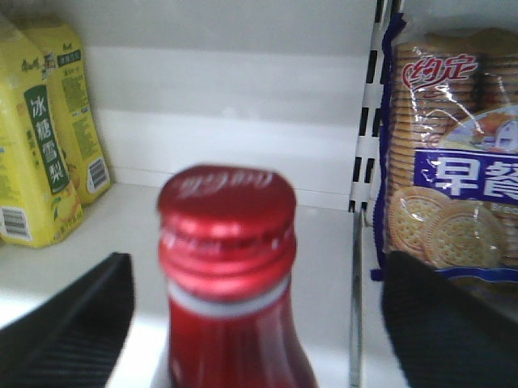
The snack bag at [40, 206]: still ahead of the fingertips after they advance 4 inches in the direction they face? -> yes
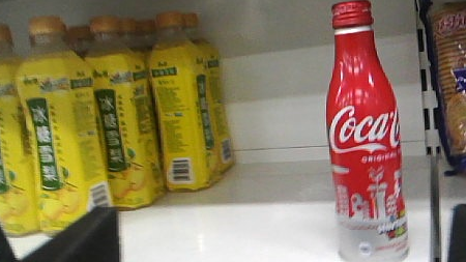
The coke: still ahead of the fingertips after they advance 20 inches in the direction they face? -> no
